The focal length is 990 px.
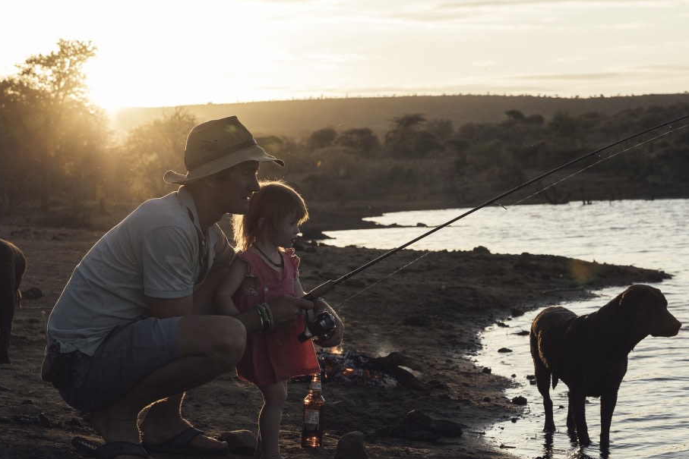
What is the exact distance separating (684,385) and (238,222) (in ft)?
17.6

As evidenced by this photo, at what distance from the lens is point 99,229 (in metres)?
20.3

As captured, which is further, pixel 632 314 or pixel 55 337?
pixel 632 314

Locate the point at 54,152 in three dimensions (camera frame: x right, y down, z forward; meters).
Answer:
(-7.96, -2.11, 27.22)

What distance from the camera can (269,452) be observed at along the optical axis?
508 cm

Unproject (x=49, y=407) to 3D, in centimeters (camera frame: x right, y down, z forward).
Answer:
(-171, 104, 584)

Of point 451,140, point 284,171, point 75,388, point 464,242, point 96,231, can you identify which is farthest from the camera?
point 451,140

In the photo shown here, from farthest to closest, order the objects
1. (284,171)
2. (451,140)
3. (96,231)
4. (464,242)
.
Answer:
(451,140) → (284,171) → (464,242) → (96,231)

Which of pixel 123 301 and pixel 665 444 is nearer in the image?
pixel 123 301

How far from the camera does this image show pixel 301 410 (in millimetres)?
7142

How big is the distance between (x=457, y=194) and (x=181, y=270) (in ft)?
120

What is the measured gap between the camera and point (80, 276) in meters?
4.62

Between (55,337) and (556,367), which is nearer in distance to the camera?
(55,337)

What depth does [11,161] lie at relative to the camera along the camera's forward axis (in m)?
26.8

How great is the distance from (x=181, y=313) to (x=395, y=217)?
29.7 metres

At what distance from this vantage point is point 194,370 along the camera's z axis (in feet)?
14.6

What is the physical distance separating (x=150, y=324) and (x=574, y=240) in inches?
863

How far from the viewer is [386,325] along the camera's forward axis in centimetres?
1180

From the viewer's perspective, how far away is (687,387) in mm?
8958

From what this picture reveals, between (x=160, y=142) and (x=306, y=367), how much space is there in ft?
87.0

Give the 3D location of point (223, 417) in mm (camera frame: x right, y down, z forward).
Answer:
(-786, 1226, 6517)

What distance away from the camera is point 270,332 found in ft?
16.4

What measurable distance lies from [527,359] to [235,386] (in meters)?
4.08
